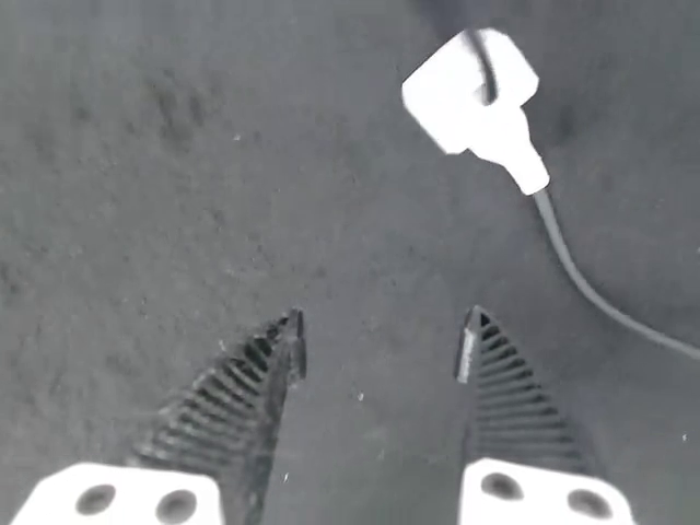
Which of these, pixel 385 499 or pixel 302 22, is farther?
pixel 385 499

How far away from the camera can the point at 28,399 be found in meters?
0.219

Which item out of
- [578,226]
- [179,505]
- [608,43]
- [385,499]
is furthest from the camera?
[385,499]

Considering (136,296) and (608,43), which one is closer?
(608,43)

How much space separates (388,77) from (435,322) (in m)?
0.094

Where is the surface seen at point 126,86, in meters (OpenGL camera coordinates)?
(-0.074, 0.057, -0.169)

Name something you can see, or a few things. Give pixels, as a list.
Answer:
- thin cable (489, 81)

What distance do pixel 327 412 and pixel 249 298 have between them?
0.062 metres

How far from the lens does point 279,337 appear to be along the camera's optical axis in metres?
0.116

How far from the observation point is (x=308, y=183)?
179mm

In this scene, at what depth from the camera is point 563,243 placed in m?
0.182

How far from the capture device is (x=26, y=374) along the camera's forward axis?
0.214 metres

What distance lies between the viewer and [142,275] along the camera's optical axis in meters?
0.195

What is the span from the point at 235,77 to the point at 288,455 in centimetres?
16.0

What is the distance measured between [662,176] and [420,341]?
10.5 centimetres

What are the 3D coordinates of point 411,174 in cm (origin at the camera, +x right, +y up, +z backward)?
(2.4, 2.9, -17.6)

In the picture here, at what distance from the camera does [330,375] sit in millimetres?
208

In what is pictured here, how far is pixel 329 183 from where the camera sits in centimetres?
17.8
